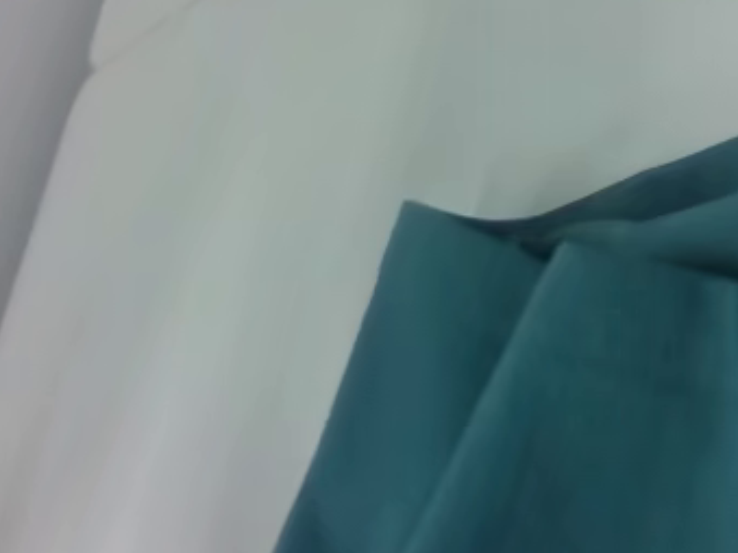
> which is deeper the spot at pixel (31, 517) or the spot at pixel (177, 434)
the spot at pixel (31, 517)
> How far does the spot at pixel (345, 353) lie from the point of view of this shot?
roughly 45.6 cm
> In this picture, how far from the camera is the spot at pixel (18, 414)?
roughly 76.9 cm
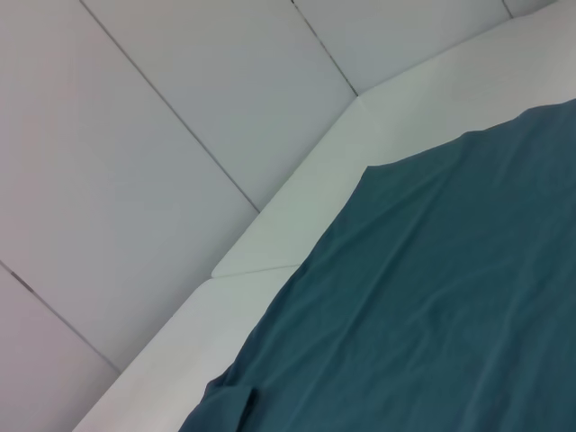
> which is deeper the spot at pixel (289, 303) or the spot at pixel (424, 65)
the spot at pixel (424, 65)
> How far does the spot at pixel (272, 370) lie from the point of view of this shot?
roughly 58.4 cm
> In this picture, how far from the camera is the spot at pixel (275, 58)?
roughly 114.5 cm
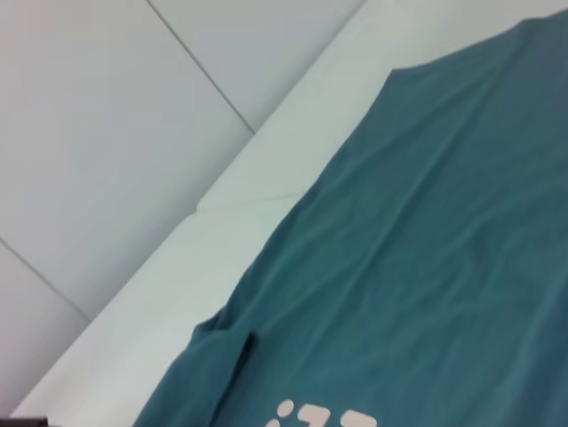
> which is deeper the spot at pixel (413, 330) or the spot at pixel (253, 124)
the spot at pixel (253, 124)
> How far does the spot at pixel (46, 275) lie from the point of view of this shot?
roughly 95.0 cm
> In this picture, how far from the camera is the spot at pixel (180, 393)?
roughly 56.1 cm
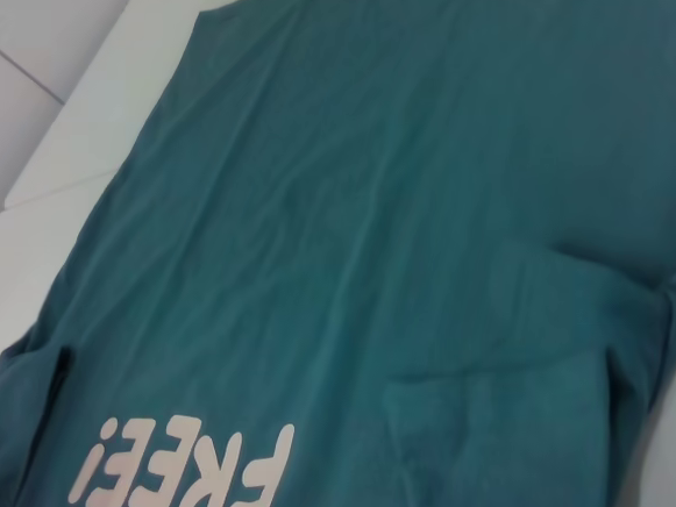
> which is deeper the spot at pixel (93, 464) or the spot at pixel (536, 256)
the spot at pixel (93, 464)
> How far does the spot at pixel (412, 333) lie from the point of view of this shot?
roughly 31.6 cm
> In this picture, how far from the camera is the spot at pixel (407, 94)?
roughly 42.8 cm
